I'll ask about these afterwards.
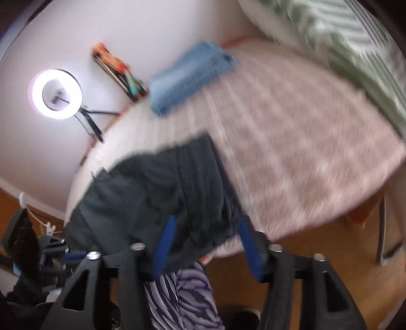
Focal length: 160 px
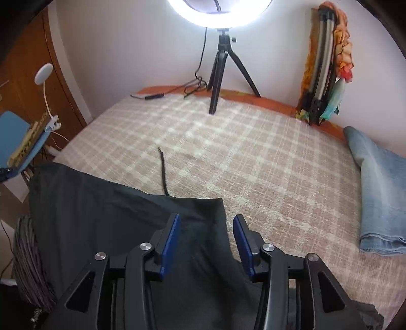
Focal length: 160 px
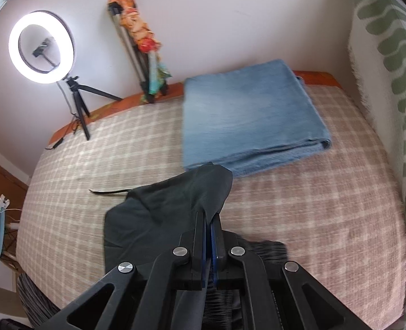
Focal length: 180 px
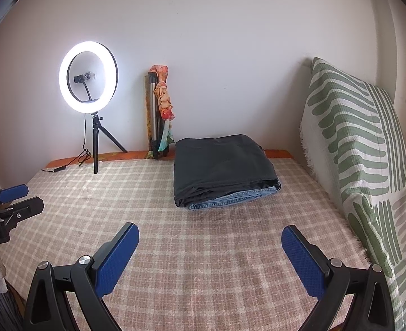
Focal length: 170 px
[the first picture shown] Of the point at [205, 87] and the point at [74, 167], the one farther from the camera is the point at [74, 167].
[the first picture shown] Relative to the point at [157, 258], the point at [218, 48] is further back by 253 mm.
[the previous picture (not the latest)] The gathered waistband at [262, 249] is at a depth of 198 mm.
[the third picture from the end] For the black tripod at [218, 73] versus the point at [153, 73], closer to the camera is the black tripod at [218, 73].
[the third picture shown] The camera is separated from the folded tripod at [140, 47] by 305 mm.
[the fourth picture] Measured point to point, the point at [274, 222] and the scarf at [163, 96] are 470 mm apart.
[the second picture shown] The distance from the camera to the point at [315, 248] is 144 mm.
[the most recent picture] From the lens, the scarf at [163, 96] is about 503 mm away.
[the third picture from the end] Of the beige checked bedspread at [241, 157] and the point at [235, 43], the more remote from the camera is the point at [235, 43].
